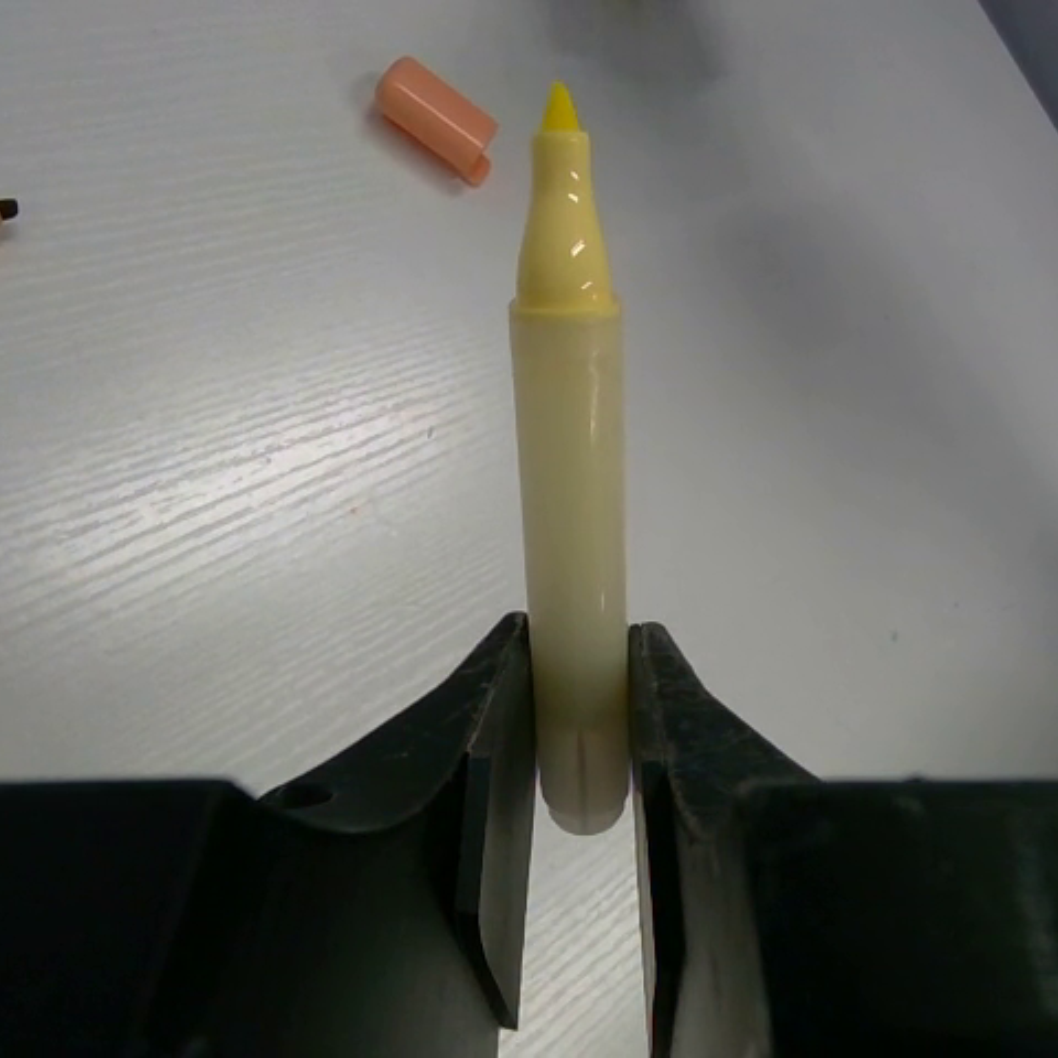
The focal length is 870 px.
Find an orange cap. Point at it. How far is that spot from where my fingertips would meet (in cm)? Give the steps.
Where the fingertips would meet: pixel (585, 635), depth ≈ 14.9 cm
Orange cap: pixel (419, 100), depth ≈ 28.8 cm
Forward = object depth - fingertip depth = 28.8 - 14.9 = 13.9 cm
Right of the fingertips ≈ -6.1 cm
Down from the fingertips ≈ -16.5 cm
Total distance = sqrt(forward^2 + right^2 + down^2) = sqrt(13.9^2 + (-6.1)^2 + (-16.5)^2) = 22.4 cm
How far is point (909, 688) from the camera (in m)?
0.343
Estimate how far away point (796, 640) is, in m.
0.321
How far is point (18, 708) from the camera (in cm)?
19.5
